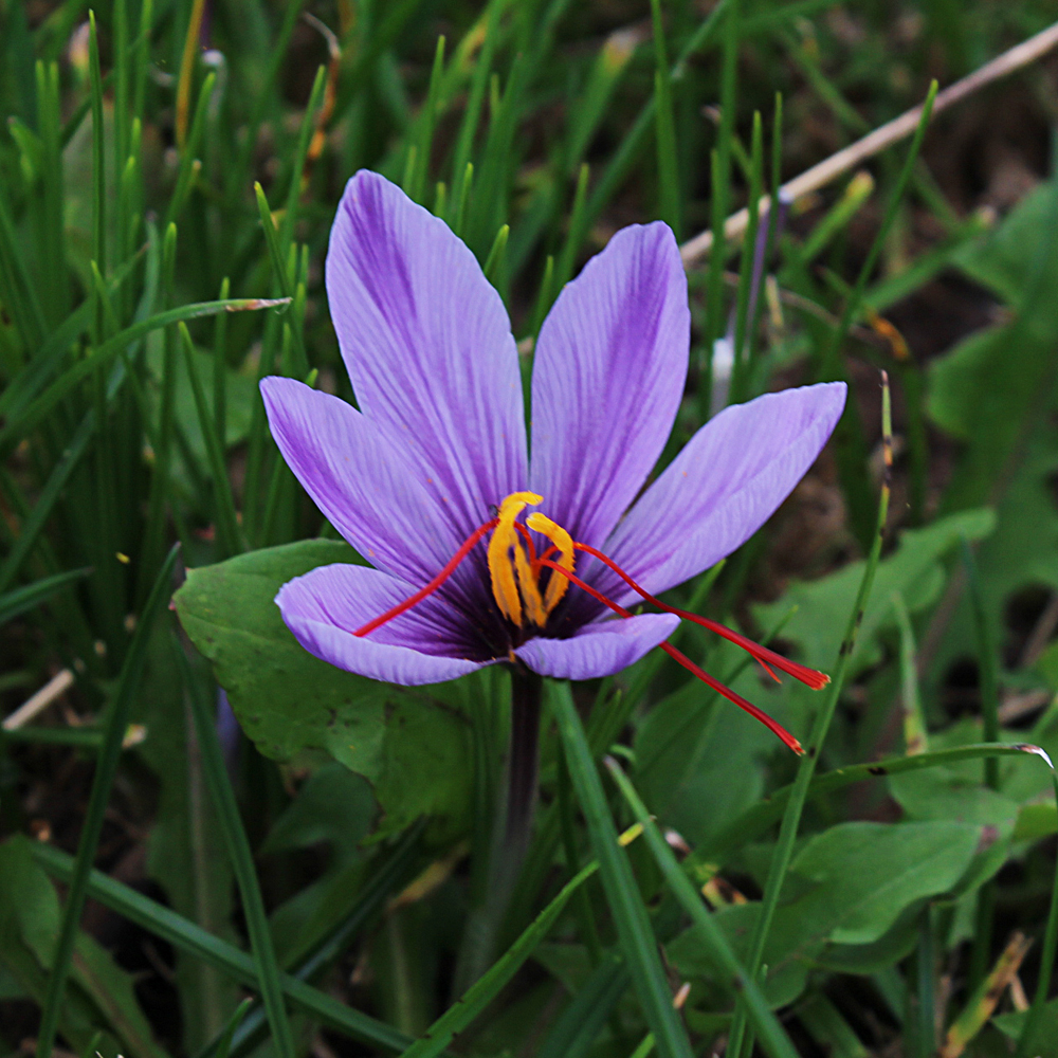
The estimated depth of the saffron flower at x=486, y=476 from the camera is 159 mm.
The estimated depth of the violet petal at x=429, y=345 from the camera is 155 mm.
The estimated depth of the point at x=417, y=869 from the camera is 181 mm.
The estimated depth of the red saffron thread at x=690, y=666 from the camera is 142 mm.
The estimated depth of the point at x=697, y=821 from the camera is 196 mm.
